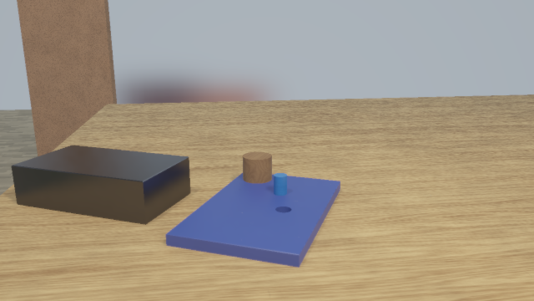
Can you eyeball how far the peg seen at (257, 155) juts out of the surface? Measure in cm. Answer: 3 cm.
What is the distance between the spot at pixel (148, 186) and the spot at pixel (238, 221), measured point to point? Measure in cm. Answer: 9 cm.
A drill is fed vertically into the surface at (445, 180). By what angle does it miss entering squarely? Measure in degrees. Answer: 0 deg.
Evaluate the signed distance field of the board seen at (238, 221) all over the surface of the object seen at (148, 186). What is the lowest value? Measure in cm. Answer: 4 cm.
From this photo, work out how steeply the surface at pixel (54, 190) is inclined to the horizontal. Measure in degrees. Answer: 90 deg.
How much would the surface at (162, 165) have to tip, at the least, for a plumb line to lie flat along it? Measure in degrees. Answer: 89 deg.
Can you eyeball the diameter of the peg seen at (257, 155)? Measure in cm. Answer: 3 cm.
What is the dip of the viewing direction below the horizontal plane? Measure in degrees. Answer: 15 deg.
